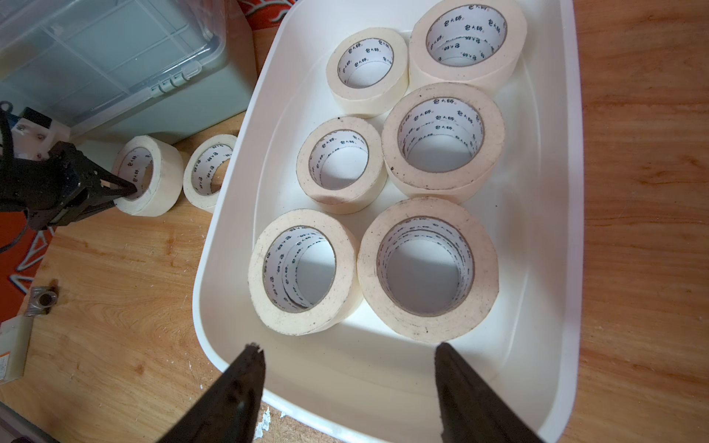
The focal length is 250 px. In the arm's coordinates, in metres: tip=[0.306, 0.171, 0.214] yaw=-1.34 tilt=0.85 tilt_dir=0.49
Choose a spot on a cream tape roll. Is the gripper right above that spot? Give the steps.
Cream tape roll: pixel (466, 42)
Spot straight below the gripper: (399, 331)
Gap right in the image ~ 0.111 m
Gap up in the image ~ 0.327 m
Image right, in the arm's axes = (cos(yaw), sin(yaw)) = (cos(-1.34), sin(-1.34)) = (0.229, -0.973)
Image up, in the arm's axes = (-sin(yaw), cos(yaw)) = (0.973, 0.229)
Move = gap right * image right + gap up * image up = 0.111 * (0.229, -0.973) + 0.327 * (0.973, 0.229) = (0.344, -0.033) m
Goal = tip + move = (0.306, 0.171) + (0.344, -0.033) = (0.650, 0.138) m
Length of the move = sqrt(0.344**2 + (-0.033)**2) = 0.346 m
Lined up (within 0.02 m)? 0.346 >= 0.02, so no
